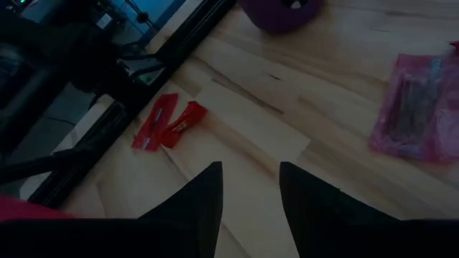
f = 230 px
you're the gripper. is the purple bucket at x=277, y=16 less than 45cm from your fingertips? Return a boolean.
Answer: true
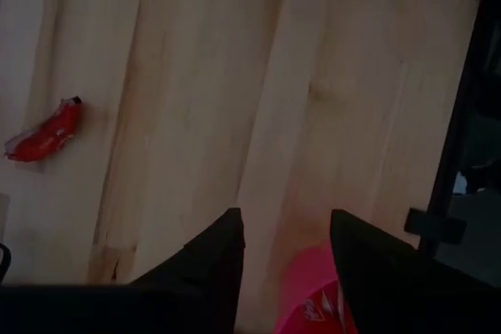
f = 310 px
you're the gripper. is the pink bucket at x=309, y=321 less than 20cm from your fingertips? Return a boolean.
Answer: false
